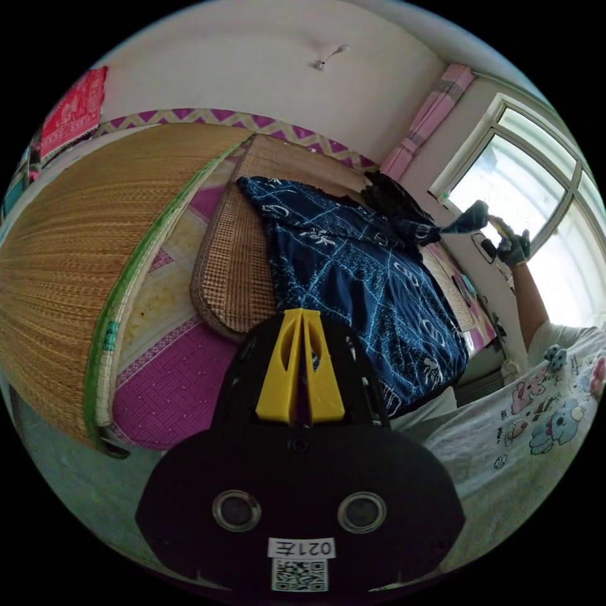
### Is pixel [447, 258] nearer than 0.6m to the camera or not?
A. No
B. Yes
A.

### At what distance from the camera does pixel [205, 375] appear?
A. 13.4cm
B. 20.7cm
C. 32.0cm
B.

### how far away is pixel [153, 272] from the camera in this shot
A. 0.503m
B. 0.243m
B.

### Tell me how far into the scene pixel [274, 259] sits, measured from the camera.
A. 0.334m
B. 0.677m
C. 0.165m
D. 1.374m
A.

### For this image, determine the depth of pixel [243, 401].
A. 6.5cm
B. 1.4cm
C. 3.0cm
A.

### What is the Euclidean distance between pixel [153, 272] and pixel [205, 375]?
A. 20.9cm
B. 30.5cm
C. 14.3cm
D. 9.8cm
A.

